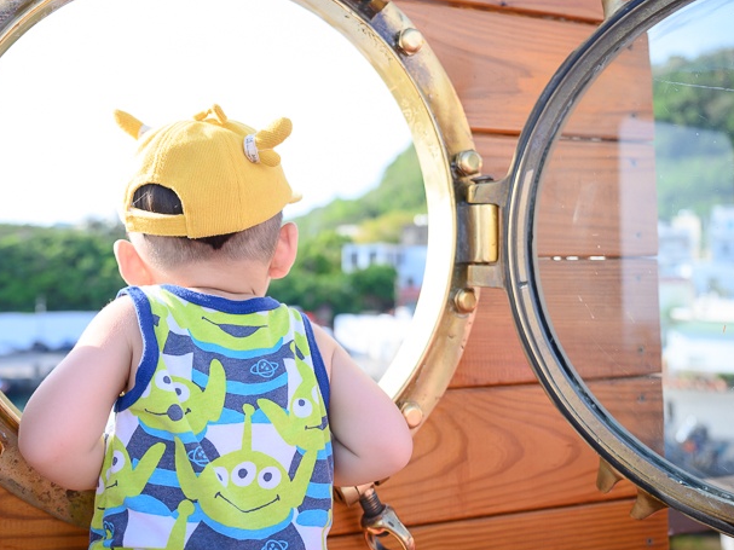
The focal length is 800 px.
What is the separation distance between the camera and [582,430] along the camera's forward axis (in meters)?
0.97

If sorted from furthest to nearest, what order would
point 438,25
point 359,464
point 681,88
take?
1. point 681,88
2. point 438,25
3. point 359,464

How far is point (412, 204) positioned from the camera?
1897 centimetres

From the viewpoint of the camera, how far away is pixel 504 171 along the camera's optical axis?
1.21 meters

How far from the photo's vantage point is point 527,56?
1.24 metres

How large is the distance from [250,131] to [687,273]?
3.41ft

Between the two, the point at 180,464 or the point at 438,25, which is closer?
the point at 180,464

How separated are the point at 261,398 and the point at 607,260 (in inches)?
22.9

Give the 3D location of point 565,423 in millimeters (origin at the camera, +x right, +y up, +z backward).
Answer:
(295, -221, -1248)

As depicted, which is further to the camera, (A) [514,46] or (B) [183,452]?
(A) [514,46]

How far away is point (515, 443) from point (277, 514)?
0.46 metres

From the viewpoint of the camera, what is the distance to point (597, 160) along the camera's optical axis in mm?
1179

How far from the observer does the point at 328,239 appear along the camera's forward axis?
1336cm

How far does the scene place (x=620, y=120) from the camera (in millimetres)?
1212

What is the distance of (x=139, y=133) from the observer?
975mm

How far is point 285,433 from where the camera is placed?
887 millimetres

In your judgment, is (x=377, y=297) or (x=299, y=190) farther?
(x=377, y=297)

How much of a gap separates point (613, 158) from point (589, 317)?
24 cm

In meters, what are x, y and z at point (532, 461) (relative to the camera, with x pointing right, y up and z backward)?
(0.24, -0.27, -1.23)

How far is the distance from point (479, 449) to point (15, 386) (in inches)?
293

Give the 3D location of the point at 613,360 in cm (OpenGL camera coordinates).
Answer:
(34, -12, -116)

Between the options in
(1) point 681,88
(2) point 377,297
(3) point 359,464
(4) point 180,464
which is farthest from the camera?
(2) point 377,297

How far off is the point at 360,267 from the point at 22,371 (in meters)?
7.20
